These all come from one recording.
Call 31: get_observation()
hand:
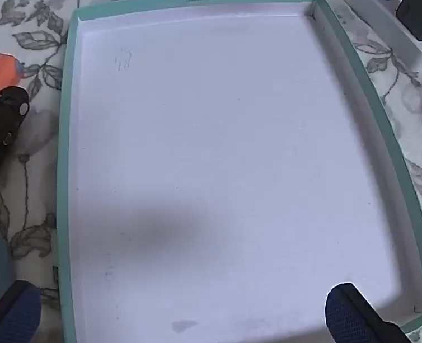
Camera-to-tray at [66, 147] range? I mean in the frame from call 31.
21.4 centimeters
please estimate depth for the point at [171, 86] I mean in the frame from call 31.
26.6 centimeters
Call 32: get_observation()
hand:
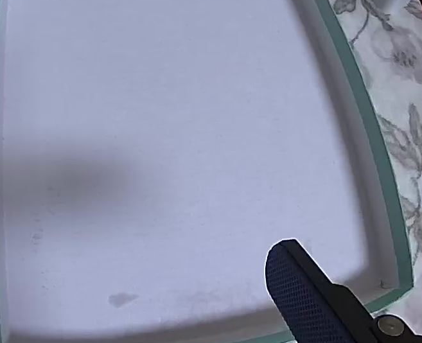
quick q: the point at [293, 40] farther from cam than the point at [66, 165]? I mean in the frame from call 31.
yes
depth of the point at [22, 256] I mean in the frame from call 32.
19.4 centimeters
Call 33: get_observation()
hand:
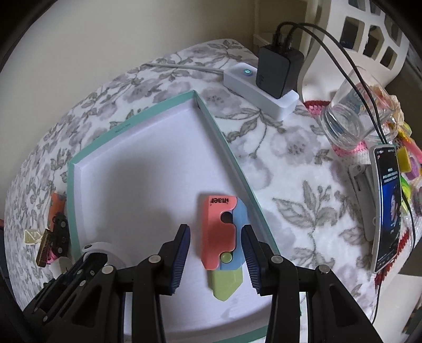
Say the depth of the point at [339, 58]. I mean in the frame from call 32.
26.3 centimeters
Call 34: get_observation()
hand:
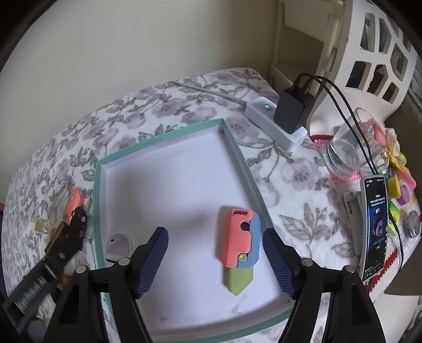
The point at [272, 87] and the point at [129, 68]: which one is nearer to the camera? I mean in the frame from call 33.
the point at [272, 87]
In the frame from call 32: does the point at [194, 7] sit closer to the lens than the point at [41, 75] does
no
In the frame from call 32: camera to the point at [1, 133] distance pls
20.5 centimeters
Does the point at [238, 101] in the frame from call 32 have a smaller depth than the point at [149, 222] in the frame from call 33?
no
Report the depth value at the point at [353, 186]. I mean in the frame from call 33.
16.5 centimeters
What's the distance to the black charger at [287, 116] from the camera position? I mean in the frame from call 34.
20.8 centimeters
